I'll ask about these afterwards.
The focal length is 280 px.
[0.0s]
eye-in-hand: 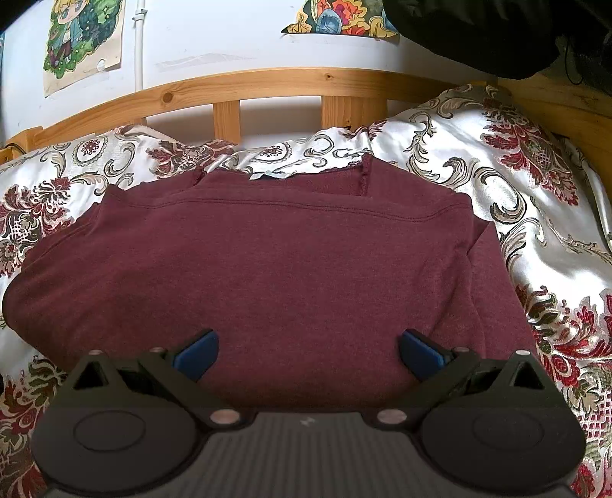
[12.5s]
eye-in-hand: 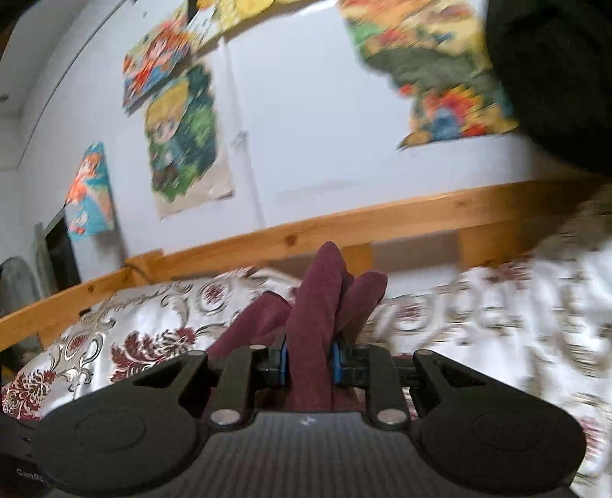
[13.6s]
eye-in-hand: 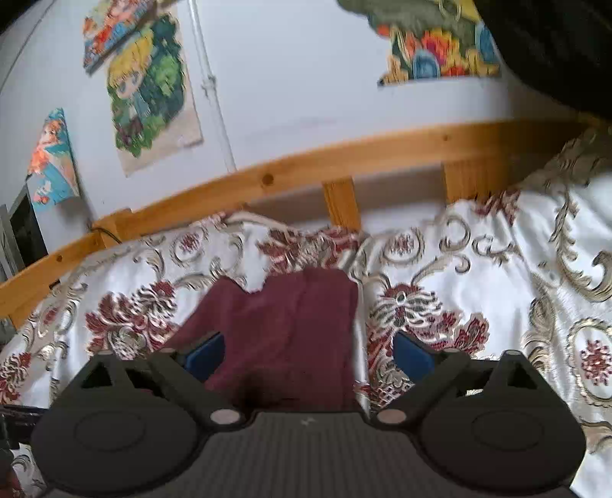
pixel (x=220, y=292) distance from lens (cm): 36.2
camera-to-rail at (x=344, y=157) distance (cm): 40.1
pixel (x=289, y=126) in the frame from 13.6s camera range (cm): 46.1
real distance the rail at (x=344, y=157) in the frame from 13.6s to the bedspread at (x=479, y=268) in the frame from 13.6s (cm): 24.8
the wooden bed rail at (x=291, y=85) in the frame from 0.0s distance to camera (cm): 40.6
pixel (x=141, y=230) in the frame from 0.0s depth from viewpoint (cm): 23.8
